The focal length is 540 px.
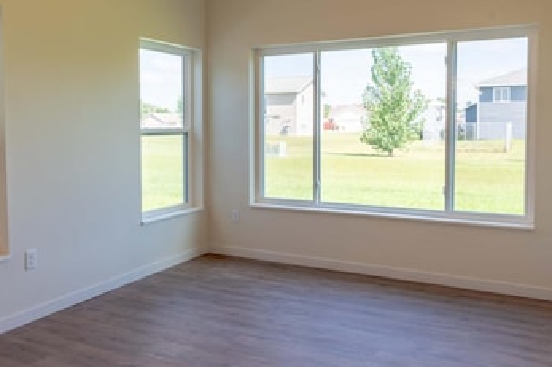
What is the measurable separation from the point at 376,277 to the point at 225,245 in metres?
1.57

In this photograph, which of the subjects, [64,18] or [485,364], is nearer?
[485,364]

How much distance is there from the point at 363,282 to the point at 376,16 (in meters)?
2.23

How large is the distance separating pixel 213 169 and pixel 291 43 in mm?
1465

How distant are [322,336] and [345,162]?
1.97m

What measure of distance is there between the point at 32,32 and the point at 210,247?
2797 mm

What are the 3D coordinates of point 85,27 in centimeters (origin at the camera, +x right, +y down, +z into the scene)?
(-140, -115, 389)

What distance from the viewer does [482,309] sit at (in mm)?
3951

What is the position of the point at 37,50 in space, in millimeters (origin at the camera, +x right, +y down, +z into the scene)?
(-1592, -892, 3537)

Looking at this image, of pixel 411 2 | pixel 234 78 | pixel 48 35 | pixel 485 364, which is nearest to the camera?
pixel 485 364

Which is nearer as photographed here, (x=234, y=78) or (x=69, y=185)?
(x=69, y=185)

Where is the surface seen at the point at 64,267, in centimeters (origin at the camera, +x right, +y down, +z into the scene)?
(-153, 60, 391)

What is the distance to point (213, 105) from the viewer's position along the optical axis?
5.34 meters

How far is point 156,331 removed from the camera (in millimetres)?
3500

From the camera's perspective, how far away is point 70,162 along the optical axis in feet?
12.8

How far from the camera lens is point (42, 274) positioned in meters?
3.74

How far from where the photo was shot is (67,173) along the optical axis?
152 inches

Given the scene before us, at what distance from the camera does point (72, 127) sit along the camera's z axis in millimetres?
3875

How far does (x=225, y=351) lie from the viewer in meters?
3.20

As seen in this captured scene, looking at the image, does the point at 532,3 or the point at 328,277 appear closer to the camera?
the point at 532,3

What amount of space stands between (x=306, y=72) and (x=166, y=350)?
2901 mm

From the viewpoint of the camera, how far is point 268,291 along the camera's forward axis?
4.33m

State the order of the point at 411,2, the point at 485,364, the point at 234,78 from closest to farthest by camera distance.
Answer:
1. the point at 485,364
2. the point at 411,2
3. the point at 234,78
